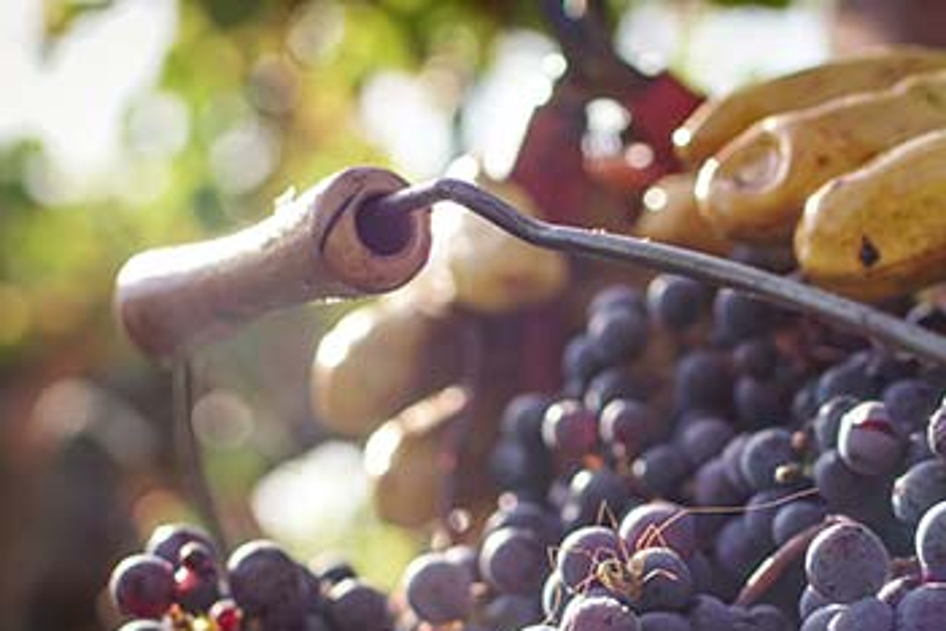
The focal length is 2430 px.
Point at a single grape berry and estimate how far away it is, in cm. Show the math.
Position in the image: (847, 562)
Edge pixels: (807, 564), (888, 559)
Size in the image = sqrt((888 - 807)^2 + (564 - 559)^2) = 81 px
True size: about 1.5 cm
Distance = focal length * true size / size in the image = 2430 * 1.5 / 81 = 45.0 cm
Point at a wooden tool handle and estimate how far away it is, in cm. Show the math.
Position in the image: (273, 265)
Edge pixels: (119, 316), (427, 214)
Size in the image = sqrt((427 - 119)^2 + (316 - 214)^2) = 324 px
True size: about 6.3 cm
Distance = focal length * true size / size in the image = 2430 * 6.3 / 324 = 47.2 cm
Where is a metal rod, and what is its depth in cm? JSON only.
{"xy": [834, 316], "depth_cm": 41.2}
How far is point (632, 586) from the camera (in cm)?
44.5
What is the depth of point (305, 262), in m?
0.46
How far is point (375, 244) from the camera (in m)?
0.46
